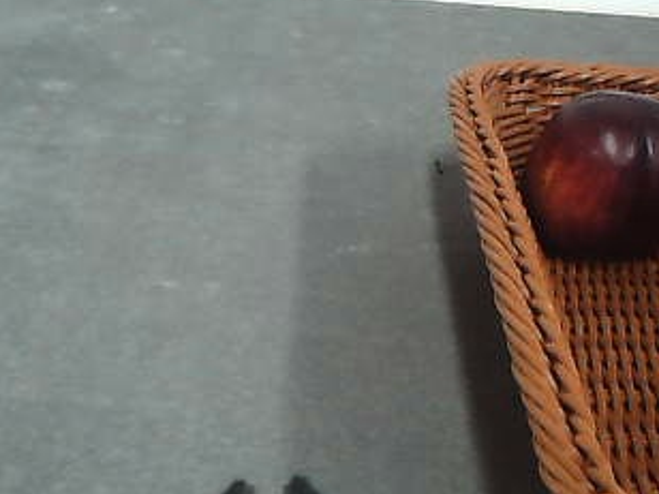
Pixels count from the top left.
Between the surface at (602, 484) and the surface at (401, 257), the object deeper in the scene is the surface at (401, 257).
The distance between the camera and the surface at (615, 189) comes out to 36.8 cm.
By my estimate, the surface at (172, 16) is 65.9 cm from the camera.
